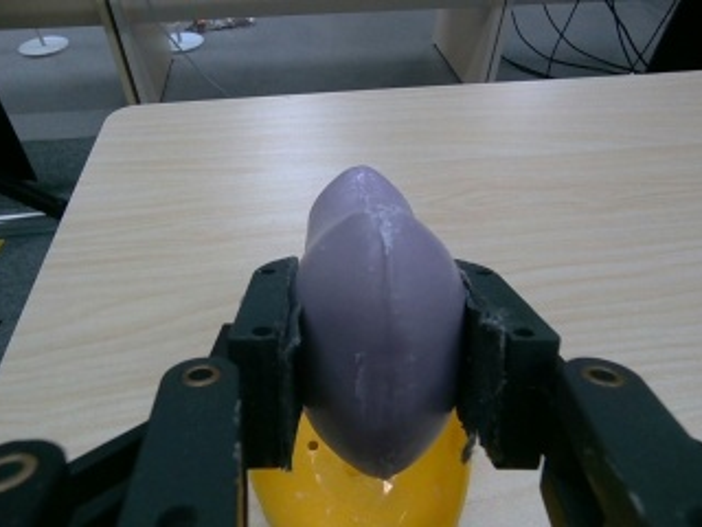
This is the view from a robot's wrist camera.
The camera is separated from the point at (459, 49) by 7 feet.
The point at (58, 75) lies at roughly 7 feet from the camera.
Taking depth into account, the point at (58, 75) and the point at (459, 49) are 6 feet apart.
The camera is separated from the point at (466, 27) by 7 feet.
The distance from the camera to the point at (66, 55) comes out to 8 feet.
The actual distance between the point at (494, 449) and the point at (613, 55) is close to 9 feet.
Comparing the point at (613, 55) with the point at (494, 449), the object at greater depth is the point at (613, 55).
